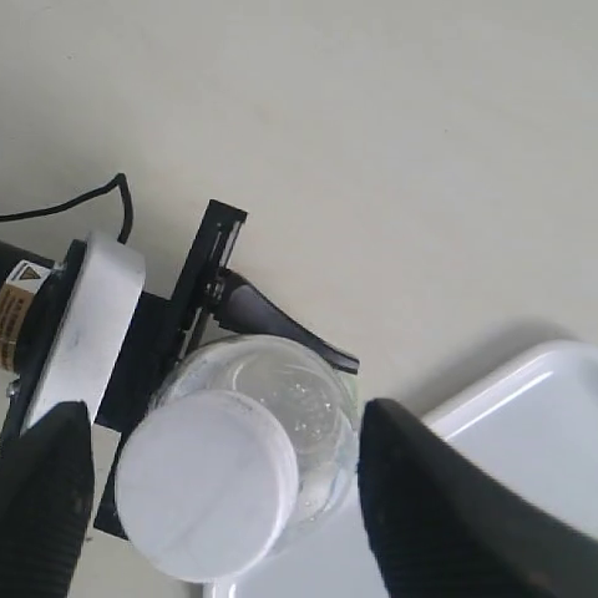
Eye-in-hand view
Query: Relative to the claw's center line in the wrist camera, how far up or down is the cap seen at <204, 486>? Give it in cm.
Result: down 1.5 centimetres
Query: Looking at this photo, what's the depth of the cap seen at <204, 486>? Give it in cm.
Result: 13.2 centimetres
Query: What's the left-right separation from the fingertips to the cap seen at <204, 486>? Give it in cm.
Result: left 0.5 centimetres
